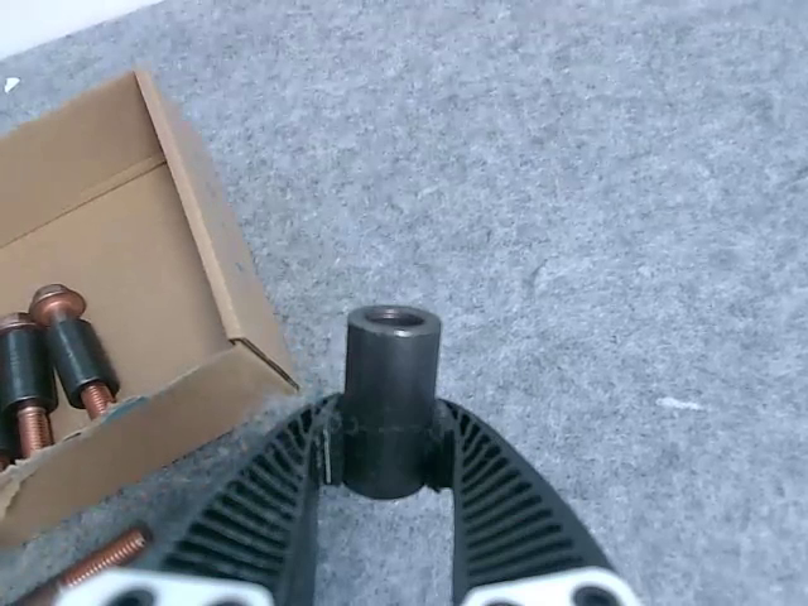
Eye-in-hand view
Looking at this photo, is the dark metal cylindrical sleeve @ (394,341) or the cardboard box @ (116,213) farther from where the picture was taken?
The cardboard box

Looking at the picture, what's the actual width of the dark metal cylindrical sleeve @ (394,341)?
2.0 centimeters

how big is the dark metal cylindrical sleeve @ (394,341) lengthwise
4.0 centimeters

